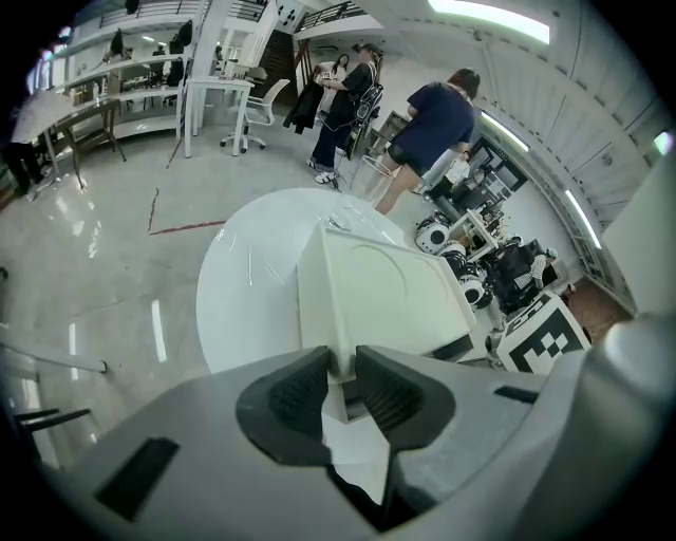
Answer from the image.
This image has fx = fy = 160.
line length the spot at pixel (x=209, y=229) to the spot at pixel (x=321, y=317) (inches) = 46.4
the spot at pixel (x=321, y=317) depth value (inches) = 5.1
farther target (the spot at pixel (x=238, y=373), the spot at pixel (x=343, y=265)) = spot at pixel (x=343, y=265)
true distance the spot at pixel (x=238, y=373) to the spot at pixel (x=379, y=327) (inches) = 4.4
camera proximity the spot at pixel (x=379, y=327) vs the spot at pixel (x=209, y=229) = spot at pixel (x=379, y=327)
